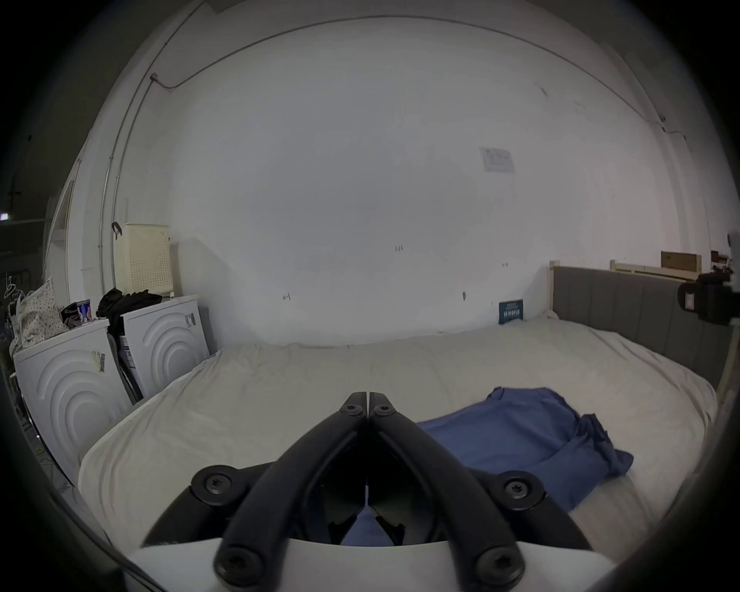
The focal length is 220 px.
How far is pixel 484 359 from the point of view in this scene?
740mm

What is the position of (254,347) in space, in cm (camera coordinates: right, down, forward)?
(-64.5, 27.6, 109.2)

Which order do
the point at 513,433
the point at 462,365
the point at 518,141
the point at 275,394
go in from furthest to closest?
the point at 518,141 > the point at 462,365 > the point at 275,394 > the point at 513,433

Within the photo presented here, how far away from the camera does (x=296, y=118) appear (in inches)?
40.02

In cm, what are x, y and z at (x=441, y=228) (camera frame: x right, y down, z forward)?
(37.8, -36.8, 110.2)

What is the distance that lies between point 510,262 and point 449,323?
517mm

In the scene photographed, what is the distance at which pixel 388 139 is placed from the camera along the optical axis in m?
1.03

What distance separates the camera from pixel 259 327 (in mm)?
1232

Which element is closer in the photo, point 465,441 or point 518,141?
point 465,441

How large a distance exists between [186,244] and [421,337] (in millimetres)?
1668

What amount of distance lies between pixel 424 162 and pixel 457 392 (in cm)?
113.1

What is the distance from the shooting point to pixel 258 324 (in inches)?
48.42

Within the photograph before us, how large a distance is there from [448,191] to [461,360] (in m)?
0.88

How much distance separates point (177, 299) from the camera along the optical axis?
92.9 centimetres

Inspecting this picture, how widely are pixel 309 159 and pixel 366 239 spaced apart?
0.59 meters

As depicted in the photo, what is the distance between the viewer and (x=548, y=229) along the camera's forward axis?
1.06m

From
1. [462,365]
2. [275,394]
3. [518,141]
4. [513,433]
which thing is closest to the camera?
[513,433]

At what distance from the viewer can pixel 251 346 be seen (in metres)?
1.11

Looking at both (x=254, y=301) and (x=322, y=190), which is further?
(x=254, y=301)

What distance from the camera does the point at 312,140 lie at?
3.423 feet

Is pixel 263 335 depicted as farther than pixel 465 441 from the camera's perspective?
Yes

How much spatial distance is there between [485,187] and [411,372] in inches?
42.58

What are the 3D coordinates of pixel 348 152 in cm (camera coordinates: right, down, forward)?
(-12.0, -81.0, 105.4)
